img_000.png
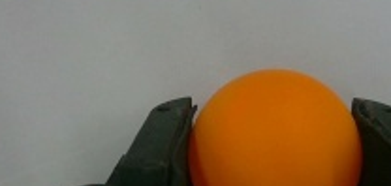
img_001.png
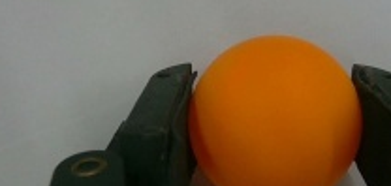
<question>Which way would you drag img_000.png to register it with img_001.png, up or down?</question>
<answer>up</answer>
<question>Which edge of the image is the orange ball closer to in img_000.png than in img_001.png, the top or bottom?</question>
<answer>bottom</answer>
